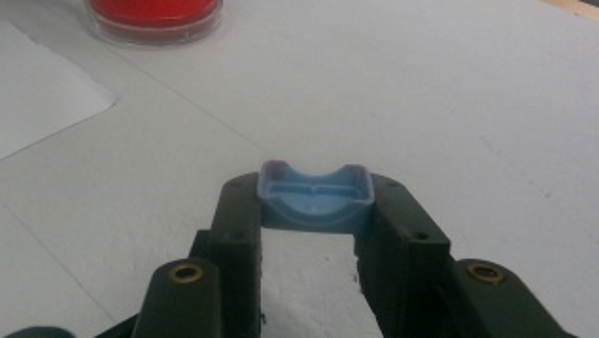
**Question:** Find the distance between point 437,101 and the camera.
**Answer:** 232mm

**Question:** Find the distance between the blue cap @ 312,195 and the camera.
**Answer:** 83mm

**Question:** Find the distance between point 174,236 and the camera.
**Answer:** 146mm

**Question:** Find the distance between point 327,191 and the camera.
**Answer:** 83mm

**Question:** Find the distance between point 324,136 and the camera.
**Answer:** 196mm

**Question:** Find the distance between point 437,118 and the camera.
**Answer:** 221mm

